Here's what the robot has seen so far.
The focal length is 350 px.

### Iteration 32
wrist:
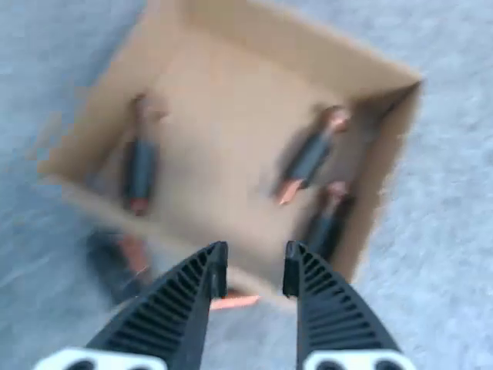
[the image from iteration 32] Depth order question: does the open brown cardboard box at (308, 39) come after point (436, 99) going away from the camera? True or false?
false

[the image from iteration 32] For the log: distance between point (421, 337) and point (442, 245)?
5.9 centimeters


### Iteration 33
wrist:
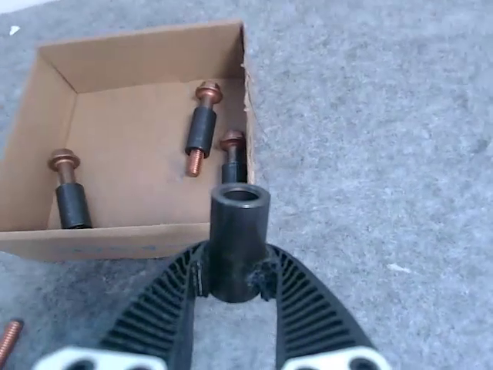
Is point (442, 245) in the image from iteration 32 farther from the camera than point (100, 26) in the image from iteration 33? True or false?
false

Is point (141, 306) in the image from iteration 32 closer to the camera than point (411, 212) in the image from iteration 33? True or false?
true

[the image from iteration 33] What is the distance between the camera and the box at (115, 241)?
19.2 centimeters

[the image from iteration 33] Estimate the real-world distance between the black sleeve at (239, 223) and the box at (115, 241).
11.5 centimeters

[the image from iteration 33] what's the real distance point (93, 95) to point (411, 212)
26.3 centimeters

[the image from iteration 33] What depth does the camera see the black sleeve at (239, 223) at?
10.4 centimeters

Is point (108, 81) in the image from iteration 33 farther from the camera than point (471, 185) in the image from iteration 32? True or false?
true

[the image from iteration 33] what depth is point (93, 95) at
29.4 centimeters

